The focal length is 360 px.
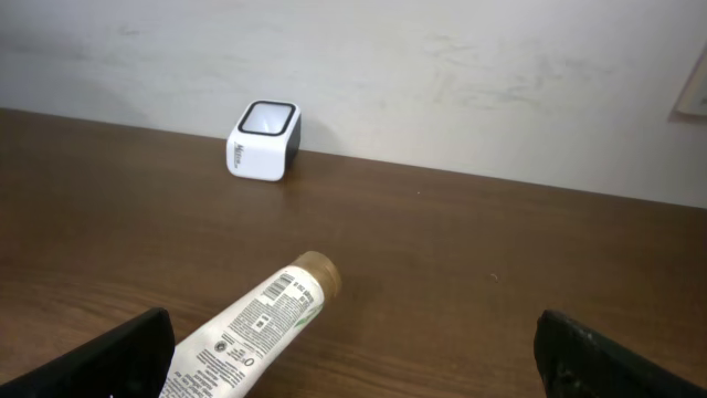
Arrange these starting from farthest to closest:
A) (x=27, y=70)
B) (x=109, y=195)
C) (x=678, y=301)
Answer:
(x=27, y=70), (x=109, y=195), (x=678, y=301)

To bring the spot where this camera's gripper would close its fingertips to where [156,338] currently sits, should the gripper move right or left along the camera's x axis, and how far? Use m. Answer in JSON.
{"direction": "left", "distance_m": 0.047}

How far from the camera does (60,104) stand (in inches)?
28.30

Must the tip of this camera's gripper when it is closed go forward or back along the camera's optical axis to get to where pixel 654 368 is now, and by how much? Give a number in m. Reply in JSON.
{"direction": "back", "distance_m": 0.031}

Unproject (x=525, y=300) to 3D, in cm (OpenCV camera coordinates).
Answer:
(17.4, 10.2, 35.4)

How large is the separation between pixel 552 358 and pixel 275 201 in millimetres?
431

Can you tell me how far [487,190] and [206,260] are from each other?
1.376ft

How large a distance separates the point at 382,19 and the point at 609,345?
1.797 ft

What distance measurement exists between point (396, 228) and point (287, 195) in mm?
161

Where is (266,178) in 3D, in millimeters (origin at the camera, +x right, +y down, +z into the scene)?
(-125, -28, 535)

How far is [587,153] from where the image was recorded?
56.1 centimetres

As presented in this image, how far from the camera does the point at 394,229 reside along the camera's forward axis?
17.72 inches

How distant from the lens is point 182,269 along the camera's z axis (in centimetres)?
35.9

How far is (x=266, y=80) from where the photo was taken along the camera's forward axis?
612 mm

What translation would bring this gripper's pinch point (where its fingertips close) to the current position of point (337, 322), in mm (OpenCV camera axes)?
(-11, 74, 219)

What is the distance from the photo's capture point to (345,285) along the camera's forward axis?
35.6 cm

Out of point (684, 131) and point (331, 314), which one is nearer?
point (331, 314)

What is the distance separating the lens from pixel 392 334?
307 millimetres

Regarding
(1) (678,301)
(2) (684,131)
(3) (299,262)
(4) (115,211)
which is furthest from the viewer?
(2) (684,131)

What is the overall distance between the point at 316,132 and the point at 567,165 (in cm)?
42.0

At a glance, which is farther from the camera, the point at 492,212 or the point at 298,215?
the point at 492,212

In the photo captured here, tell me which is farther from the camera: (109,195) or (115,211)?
(109,195)

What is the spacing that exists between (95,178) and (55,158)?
0.111m

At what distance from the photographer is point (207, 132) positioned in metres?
0.680

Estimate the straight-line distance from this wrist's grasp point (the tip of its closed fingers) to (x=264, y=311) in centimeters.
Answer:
18.7

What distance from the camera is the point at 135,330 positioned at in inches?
3.12

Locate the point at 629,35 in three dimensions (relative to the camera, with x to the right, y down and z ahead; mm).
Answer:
(377, -219, 480)
